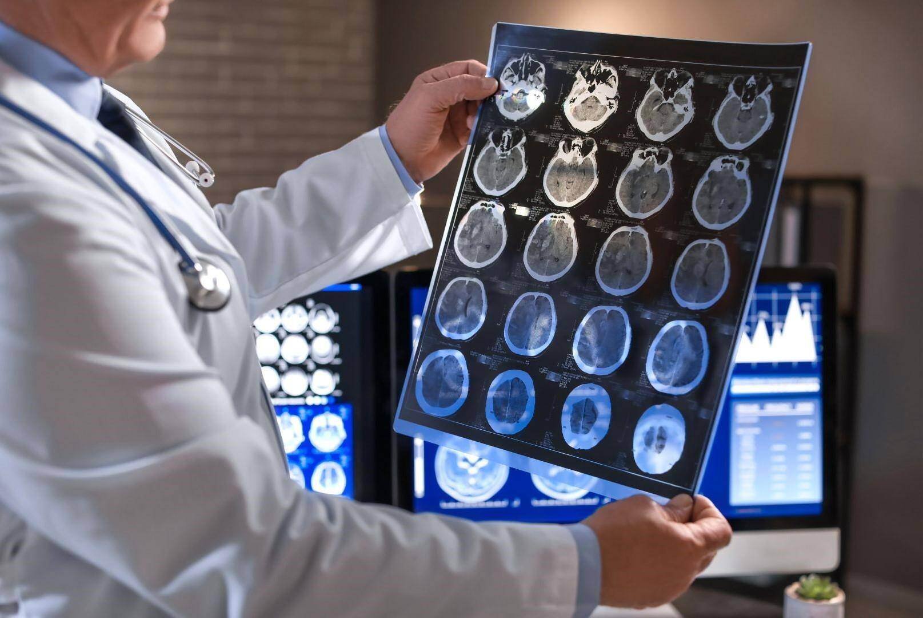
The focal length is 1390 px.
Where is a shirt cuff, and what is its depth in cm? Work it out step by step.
Pixel: (399, 165)
Opposite edges: (378, 126), (415, 197)
Apparent size = sqrt((415 - 378)^2 + (197 - 126)^2) = 80 px
True size ≈ 9.7 cm
Depth = focal length * true size / apparent size = 1390 * 9.7 / 80 = 168.5 cm
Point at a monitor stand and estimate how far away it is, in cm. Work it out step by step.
Pixel: (637, 613)
Opposite edges: (590, 614), (680, 613)
Apparent size = sqrt((680 - 590)^2 + (614 - 613)^2) = 90 px
True size ≈ 12.9 cm
Depth = focal length * true size / apparent size = 1390 * 12.9 / 90 = 199.2 cm
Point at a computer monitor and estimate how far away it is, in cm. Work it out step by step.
Pixel: (745, 445)
Opposite edges: (398, 464), (834, 427)
Apparent size = sqrt((834 - 398)^2 + (464 - 427)^2) = 438 px
True size ≈ 60.5 cm
Depth = focal length * true size / apparent size = 1390 * 60.5 / 438 = 192.0 cm
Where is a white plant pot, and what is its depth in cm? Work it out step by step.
Pixel: (813, 606)
Opposite edges: (786, 603), (844, 608)
Apparent size = sqrt((844 - 786)^2 + (608 - 603)^2) = 58 px
True size ≈ 8.0 cm
Depth = focal length * true size / apparent size = 1390 * 8.0 / 58 = 191.7 cm
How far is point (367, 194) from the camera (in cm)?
170.6
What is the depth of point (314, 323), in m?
1.896
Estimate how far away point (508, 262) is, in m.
1.546
